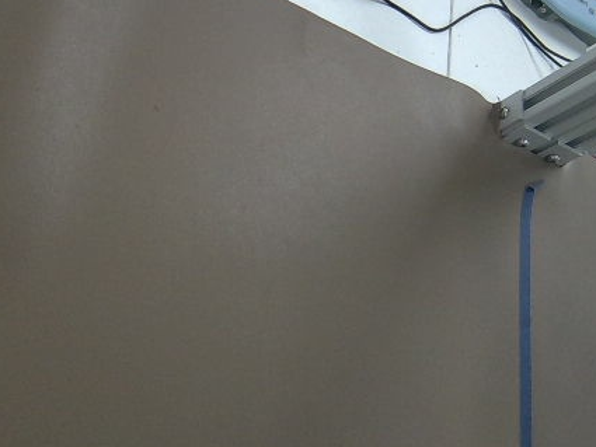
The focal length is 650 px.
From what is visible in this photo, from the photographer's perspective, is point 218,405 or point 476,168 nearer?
point 218,405

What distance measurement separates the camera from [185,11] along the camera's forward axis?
1.257 ft

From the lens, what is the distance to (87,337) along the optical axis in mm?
299

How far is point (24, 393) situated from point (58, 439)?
0.025 meters

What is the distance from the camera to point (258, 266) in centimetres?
35.5

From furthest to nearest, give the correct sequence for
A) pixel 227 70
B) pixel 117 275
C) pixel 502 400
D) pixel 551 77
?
pixel 551 77 → pixel 502 400 → pixel 227 70 → pixel 117 275

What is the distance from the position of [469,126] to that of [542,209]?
8.3 centimetres

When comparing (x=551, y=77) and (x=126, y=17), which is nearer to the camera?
(x=126, y=17)

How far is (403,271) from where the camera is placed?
0.405 metres

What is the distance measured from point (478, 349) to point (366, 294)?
0.088 meters

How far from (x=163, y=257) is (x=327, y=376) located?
0.360 ft

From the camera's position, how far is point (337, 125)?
0.415 m

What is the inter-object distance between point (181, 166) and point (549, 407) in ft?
0.929

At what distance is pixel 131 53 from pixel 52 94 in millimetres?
52

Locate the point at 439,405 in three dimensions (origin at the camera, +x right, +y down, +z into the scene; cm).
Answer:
(8.3, 10.7, 38.7)

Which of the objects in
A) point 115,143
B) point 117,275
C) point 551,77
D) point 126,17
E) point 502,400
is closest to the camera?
point 117,275

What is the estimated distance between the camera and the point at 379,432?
360 millimetres

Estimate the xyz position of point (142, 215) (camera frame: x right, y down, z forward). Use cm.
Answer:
(-7.9, -0.4, 33.1)

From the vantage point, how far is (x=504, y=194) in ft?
1.551

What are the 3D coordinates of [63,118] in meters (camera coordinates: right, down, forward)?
(-0.118, -0.053, 0.325)

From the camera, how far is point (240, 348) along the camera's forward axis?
33.5 centimetres

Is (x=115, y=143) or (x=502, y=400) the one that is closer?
(x=115, y=143)

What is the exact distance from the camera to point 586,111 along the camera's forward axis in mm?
444
